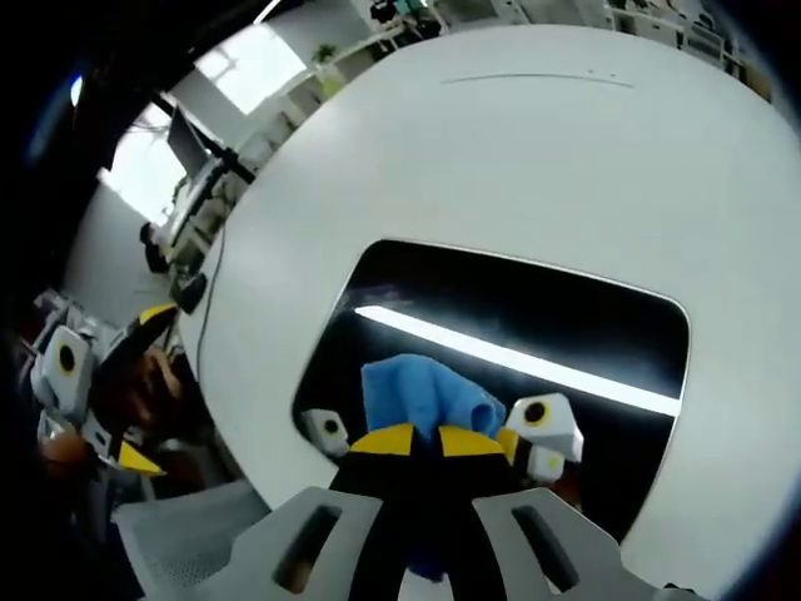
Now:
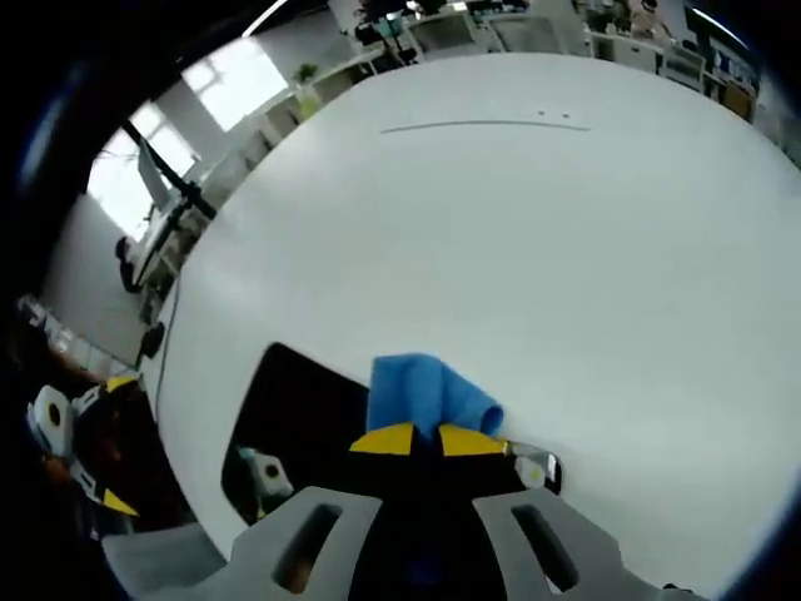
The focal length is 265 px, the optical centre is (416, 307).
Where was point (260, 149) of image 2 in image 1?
[284, 130]
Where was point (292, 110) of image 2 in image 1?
[313, 91]
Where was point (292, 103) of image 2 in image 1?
[313, 83]
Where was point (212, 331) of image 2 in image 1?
[275, 256]
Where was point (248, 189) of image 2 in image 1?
[296, 144]
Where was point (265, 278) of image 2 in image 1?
[343, 195]
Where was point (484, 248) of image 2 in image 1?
[567, 153]
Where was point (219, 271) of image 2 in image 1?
[278, 207]
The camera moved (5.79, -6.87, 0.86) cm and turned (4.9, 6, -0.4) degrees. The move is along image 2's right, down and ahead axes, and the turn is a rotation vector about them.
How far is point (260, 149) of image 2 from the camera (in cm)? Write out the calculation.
Same point in image 1: (284, 130)
Lens distortion: too large to triangulate
Depth ≈ 340.4 cm
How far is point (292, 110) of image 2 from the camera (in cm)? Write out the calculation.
Same point in image 1: (313, 91)
Lens distortion: too large to triangulate
Depth ≈ 315.1 cm
